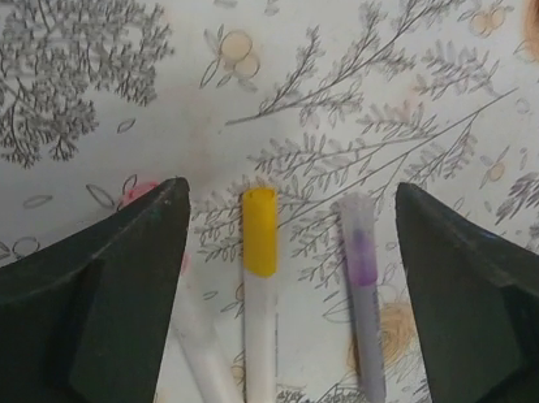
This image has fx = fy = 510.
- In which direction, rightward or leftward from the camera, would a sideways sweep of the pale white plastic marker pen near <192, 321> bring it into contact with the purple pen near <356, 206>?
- Rightward.
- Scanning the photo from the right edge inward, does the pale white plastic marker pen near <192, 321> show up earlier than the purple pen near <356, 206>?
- No.
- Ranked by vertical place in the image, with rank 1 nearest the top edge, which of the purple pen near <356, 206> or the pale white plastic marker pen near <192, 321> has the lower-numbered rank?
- The purple pen.
